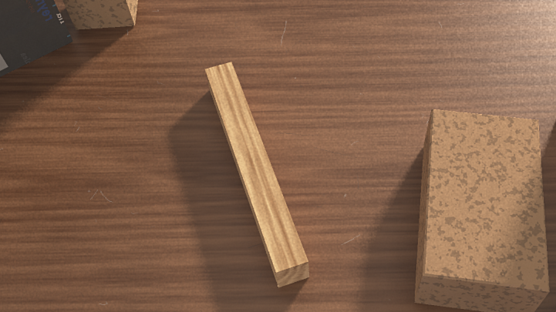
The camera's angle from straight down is 34 degrees.
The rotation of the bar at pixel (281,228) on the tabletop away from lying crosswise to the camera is 72 degrees.
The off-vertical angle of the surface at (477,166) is 90 degrees.
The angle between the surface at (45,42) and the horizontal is 90 degrees.
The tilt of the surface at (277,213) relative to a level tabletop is 0 degrees.
